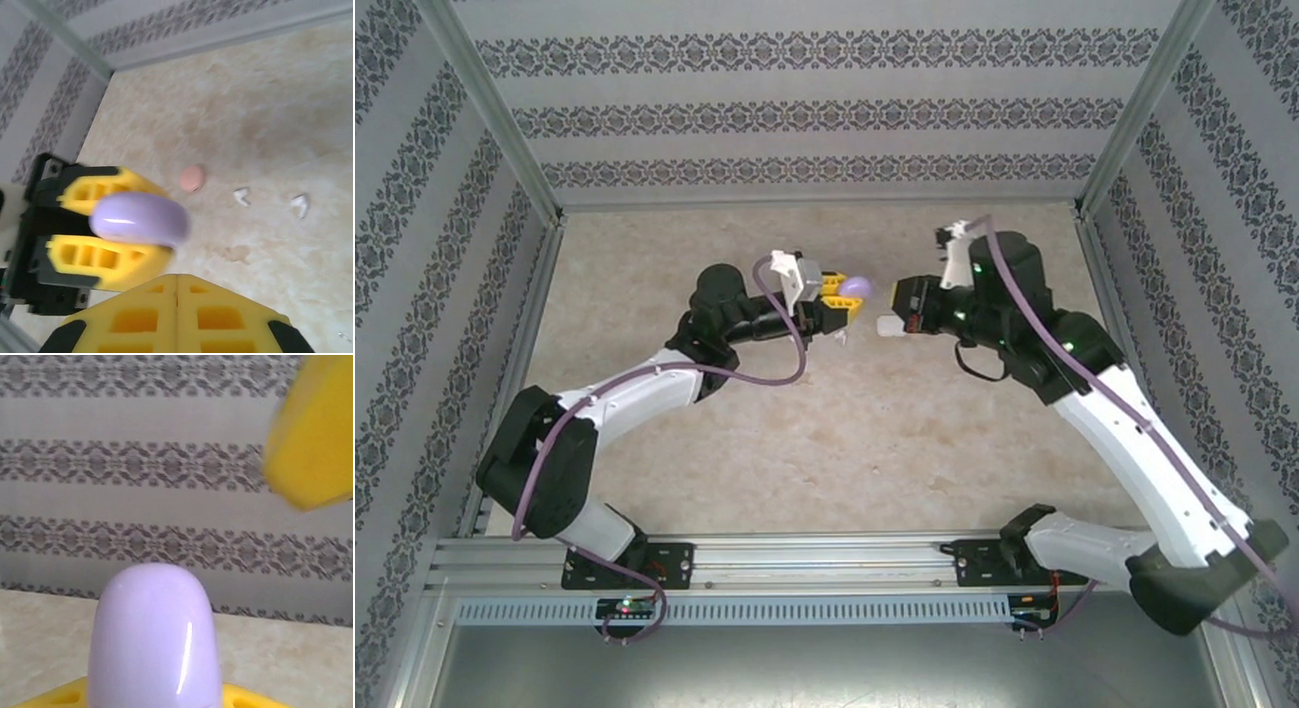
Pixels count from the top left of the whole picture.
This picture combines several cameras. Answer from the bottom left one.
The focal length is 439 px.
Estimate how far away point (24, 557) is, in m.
0.787
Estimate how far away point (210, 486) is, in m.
0.650
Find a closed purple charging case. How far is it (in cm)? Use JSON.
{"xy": [152, 676], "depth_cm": 5.8}
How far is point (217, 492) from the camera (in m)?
0.651
